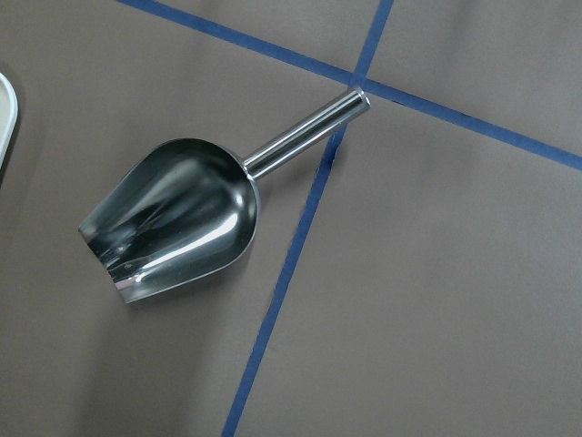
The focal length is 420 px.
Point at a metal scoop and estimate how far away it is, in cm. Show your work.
Position in the image: (173, 214)
Opposite edges: (103, 266), (362, 92)
Apparent span = √((362 - 103)² + (266 - 92)²) = 312 px
Physical span ≈ 22.9 cm
Distance from the camera = focal length · physical span / apparent span = 420 · 22.9 / 312 = 30.8 cm
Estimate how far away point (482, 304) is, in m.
0.34
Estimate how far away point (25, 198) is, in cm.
33.5
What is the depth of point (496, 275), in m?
0.34
